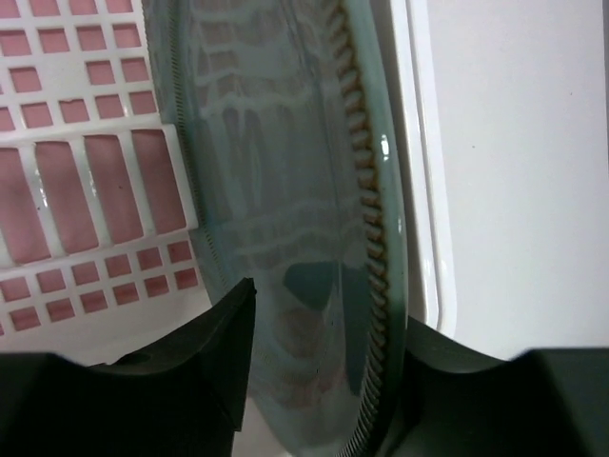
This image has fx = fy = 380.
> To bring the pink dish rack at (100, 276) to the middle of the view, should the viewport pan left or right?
left
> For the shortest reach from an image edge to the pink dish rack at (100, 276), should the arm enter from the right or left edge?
left
